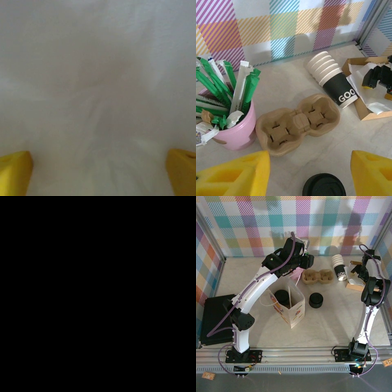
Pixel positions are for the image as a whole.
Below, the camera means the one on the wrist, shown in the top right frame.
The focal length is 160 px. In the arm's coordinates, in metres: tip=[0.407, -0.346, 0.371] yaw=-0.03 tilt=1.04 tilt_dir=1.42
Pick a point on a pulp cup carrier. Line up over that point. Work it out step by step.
Pulp cup carrier: at (297, 124)
Where the gripper would land: (279, 190)
Error right in the picture ~ 0.027 m
Error up in the picture ~ 0.140 m
Picture right, in the arm's axes = (cos(yaw), sin(yaw)) = (cos(-0.03), sin(-0.03)) = (1.000, -0.030)
Picture up, in the arm's axes = (-sin(yaw), cos(yaw)) = (0.030, 1.000)
Move = error right * picture right + error up * picture up = 0.027 * (1.000, -0.030) + 0.140 * (0.030, 1.000) = (0.031, 0.139) m
Goal = tip + move = (0.407, -0.346) + (0.031, 0.139) = (0.438, -0.207) m
Distance to move = sqrt(0.031**2 + 0.139**2) = 0.142 m
Already lined up (within 0.02 m)? 0.142 >= 0.02, so no
